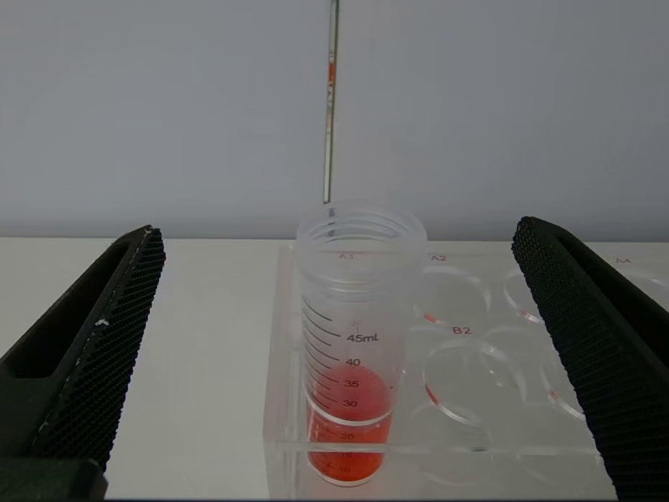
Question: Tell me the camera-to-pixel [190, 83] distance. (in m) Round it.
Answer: 0.25

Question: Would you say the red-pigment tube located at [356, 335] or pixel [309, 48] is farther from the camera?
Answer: pixel [309, 48]

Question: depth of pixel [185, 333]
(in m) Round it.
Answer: 0.24

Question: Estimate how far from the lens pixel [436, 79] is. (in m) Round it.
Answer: 0.26

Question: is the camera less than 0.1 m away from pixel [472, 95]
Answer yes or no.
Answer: no

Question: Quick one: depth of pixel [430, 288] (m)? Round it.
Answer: 0.27

